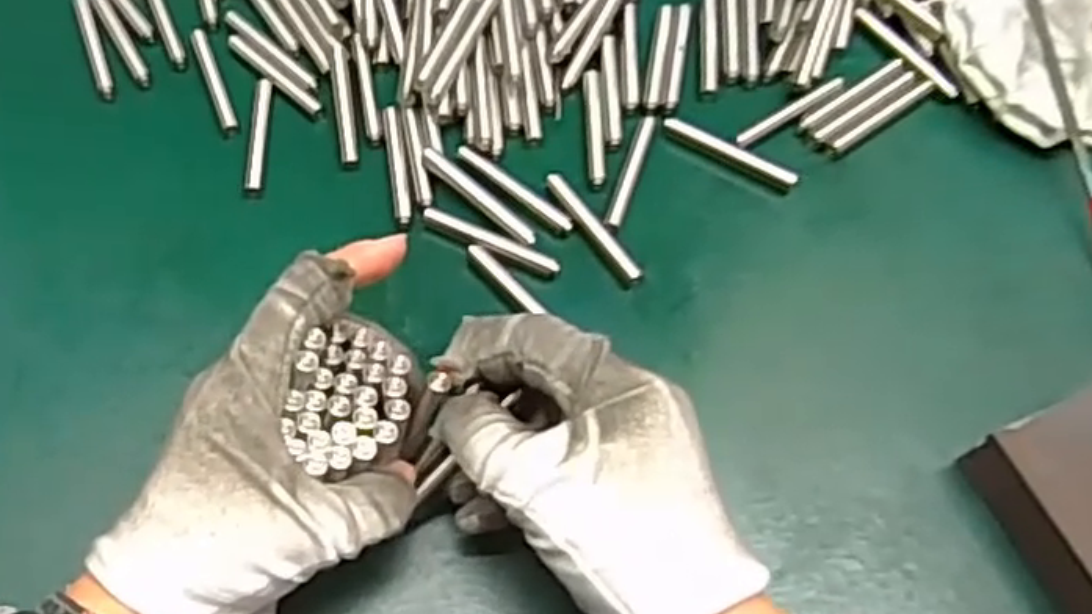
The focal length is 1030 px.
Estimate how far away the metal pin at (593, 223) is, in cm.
40.9
